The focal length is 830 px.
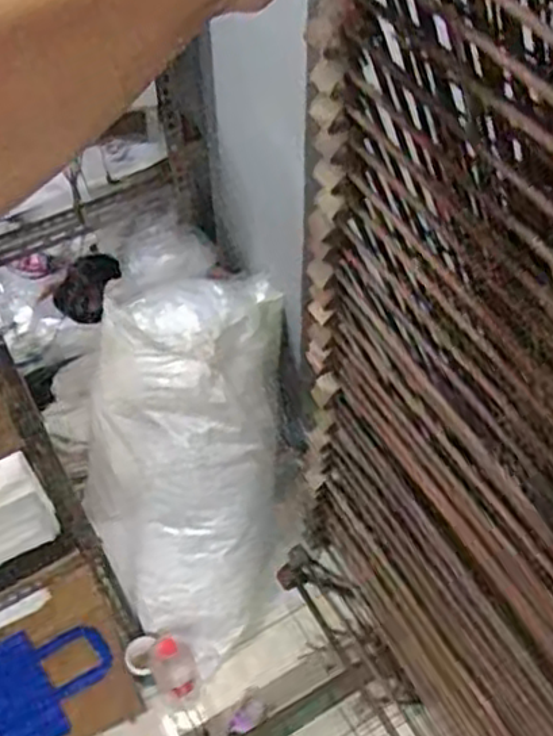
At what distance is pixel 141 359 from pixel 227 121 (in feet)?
1.87

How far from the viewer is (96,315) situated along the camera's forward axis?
202.8 centimetres

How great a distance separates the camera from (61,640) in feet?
5.94

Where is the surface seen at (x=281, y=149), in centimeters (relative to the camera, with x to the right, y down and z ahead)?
(1.2, -47.5, 182.9)

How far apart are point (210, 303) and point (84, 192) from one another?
349 mm

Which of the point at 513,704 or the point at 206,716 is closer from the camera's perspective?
the point at 513,704

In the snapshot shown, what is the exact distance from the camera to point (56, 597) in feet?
6.32

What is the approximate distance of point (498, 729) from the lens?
158.6cm

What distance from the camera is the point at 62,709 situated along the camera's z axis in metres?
1.74

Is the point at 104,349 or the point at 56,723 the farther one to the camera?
the point at 104,349

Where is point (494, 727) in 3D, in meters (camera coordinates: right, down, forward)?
(0.423, 0.697, 1.589)

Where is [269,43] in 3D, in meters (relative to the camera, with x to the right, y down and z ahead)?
(-0.013, -0.652, 1.703)

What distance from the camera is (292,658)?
6.086 ft

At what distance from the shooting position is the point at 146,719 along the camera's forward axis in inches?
68.73

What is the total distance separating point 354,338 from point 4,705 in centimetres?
137.4

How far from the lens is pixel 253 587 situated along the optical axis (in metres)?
1.83

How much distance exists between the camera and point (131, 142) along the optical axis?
1.62 metres

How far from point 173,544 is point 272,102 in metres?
0.95

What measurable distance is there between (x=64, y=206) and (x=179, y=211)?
0.835 feet

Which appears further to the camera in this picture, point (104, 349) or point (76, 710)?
point (104, 349)

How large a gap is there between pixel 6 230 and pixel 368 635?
109.0 centimetres

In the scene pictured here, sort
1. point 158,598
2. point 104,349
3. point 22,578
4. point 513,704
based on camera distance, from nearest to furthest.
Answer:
point 22,578 < point 513,704 < point 158,598 < point 104,349

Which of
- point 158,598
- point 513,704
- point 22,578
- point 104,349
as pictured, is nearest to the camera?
point 22,578
